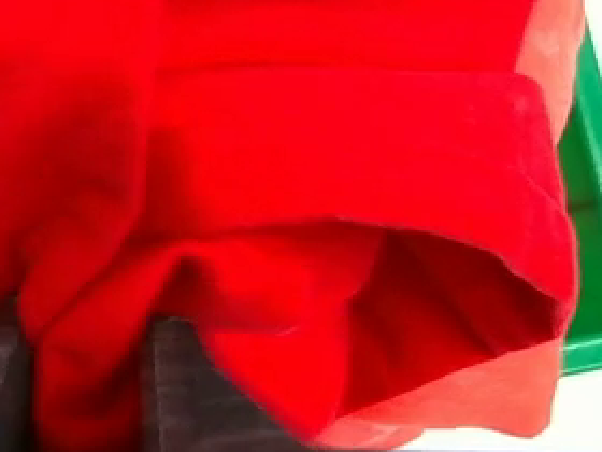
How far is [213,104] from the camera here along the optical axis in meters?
0.131

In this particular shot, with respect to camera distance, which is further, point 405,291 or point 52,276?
point 405,291

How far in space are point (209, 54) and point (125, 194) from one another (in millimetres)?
33

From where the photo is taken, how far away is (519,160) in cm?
15.2

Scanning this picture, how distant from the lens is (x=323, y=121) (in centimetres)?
13.6

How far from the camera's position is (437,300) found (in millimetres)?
169

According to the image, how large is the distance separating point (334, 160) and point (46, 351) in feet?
0.171

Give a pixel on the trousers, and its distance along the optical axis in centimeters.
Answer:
(104, 85), 11.3 centimeters

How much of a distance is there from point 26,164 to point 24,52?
16 mm

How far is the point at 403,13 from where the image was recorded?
15.2cm

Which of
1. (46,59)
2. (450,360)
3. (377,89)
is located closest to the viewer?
(46,59)

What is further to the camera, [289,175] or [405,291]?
[405,291]

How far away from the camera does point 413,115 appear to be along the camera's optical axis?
0.143 m

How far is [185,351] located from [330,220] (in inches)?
1.29

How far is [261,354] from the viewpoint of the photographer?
136 mm

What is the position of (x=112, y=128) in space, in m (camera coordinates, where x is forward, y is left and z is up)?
(0.114, 0.026, 0.014)

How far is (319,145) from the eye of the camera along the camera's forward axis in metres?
0.133

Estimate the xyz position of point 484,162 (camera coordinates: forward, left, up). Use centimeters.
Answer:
(14.6, -2.9, 1.0)
